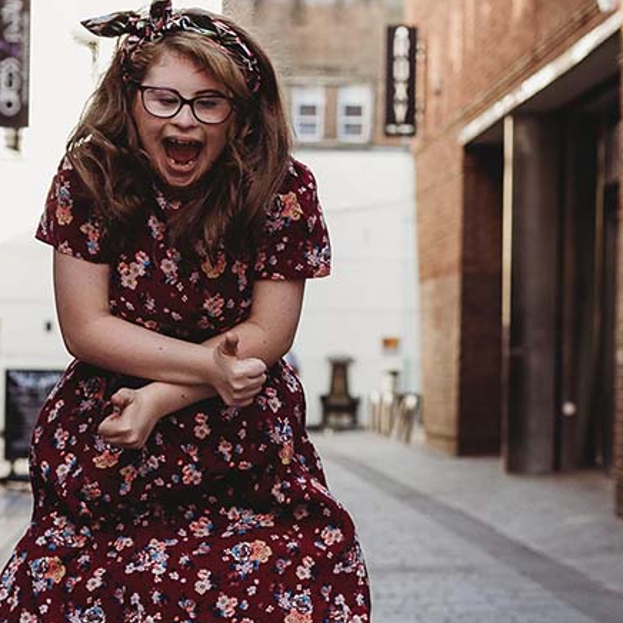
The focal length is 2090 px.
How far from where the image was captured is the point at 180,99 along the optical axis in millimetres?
3443

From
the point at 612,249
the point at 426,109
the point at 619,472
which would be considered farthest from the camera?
the point at 426,109

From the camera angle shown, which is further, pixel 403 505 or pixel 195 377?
pixel 403 505

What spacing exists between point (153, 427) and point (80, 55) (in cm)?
4215

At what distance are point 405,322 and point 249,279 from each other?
144ft

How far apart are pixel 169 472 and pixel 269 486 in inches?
6.8

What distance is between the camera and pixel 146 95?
11.3 feet

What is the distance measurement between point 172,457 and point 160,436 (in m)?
0.04

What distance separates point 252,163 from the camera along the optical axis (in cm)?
347

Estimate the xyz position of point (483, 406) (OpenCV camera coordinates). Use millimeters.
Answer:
(2268, 1260, 27836)

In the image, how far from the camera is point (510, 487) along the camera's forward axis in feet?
69.5

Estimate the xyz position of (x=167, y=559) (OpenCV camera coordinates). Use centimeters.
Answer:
(-23, 41, 341)

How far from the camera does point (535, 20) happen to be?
21286 mm

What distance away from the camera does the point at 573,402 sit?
23.7 meters

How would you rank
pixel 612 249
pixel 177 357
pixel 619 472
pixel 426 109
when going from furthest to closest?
pixel 426 109
pixel 612 249
pixel 619 472
pixel 177 357

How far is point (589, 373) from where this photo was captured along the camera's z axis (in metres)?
23.6

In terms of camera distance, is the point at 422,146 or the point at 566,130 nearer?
the point at 566,130

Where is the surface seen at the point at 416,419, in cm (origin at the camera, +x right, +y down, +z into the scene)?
(178, 184, 3574)

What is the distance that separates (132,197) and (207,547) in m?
0.59

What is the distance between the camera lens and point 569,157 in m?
23.8

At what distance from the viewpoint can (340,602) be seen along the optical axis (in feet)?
11.3

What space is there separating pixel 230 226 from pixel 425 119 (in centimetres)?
2848
